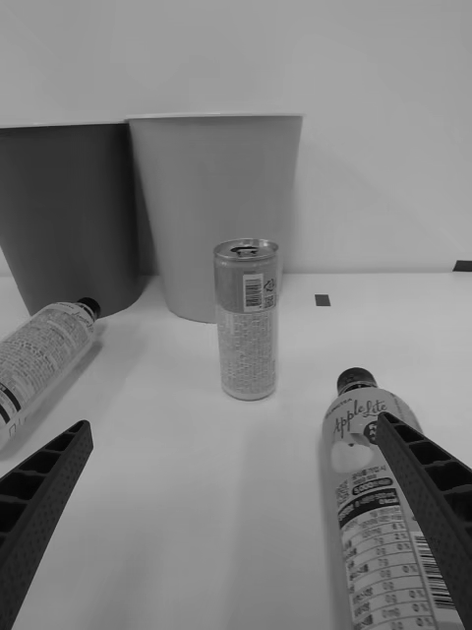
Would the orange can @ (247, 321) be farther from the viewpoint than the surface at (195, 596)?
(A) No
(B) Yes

(B) Yes

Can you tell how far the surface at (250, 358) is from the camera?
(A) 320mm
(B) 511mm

(A) 320mm

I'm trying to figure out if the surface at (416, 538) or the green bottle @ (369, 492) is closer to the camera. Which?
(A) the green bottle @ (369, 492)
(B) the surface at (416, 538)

(B) the surface at (416, 538)

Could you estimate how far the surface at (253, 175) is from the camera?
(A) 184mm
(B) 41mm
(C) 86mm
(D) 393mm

(D) 393mm

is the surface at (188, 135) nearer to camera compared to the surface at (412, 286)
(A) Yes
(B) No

(A) Yes

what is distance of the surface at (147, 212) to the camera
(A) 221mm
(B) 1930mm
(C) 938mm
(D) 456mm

(D) 456mm

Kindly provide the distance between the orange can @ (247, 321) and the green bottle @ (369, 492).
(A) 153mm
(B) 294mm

(A) 153mm

